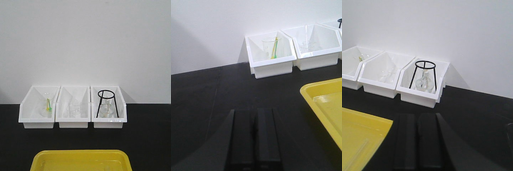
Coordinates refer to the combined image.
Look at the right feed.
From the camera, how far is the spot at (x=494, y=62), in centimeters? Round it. Around 73 cm
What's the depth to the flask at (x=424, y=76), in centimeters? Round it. Around 69 cm
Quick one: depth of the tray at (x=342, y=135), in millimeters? Around 476 mm
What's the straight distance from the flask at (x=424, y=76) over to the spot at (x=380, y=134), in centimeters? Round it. Around 29 cm
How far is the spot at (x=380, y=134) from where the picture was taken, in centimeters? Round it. Around 49 cm
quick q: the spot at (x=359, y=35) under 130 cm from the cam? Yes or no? Yes
